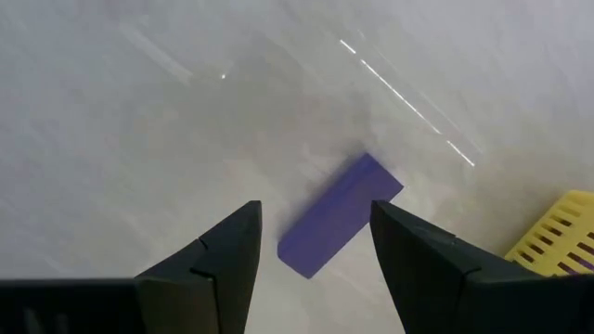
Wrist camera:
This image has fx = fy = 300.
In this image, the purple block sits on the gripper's right.
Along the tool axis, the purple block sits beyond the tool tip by 5 cm.
